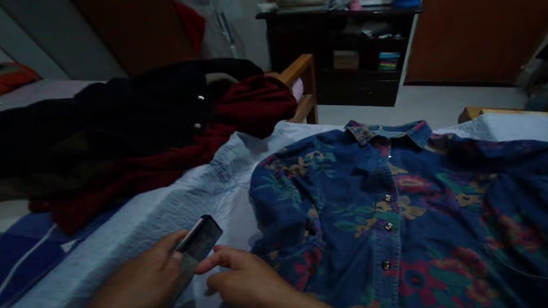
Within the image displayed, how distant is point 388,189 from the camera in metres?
0.44

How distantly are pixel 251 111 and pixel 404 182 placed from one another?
0.35m

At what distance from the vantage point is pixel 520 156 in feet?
1.19

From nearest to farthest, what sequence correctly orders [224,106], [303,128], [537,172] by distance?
[537,172]
[224,106]
[303,128]

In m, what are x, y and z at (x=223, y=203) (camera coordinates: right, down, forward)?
(-0.093, 0.125, 0.479)

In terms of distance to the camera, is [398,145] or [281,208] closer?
[281,208]

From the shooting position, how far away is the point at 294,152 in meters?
0.60

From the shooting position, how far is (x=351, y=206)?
0.43 metres

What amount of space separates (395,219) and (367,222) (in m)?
0.05

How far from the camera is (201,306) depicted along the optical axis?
32.3cm

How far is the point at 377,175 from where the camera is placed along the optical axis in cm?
44.6

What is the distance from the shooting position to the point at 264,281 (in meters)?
0.24

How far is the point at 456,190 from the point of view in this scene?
1.342 feet

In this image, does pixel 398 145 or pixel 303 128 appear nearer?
pixel 398 145

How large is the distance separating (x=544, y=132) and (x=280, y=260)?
65.2 cm

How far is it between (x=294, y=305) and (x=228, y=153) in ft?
1.18

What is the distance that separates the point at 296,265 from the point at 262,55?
2.77 metres

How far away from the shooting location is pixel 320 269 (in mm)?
328

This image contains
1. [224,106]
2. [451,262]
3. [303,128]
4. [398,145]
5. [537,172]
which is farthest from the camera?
[303,128]

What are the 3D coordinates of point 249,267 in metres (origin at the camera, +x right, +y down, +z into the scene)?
(-0.028, 0.164, 0.261)

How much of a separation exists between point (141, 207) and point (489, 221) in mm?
520

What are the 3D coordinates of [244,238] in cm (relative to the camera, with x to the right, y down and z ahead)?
(-5.1, 19.2, 42.0)

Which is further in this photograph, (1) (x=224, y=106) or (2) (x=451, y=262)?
(1) (x=224, y=106)
